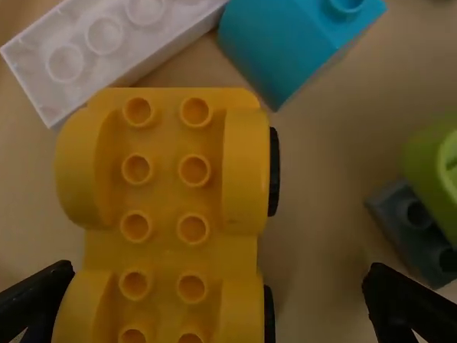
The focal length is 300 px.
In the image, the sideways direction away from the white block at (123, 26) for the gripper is right.
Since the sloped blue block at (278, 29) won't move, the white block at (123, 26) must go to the right in the image to meet it.
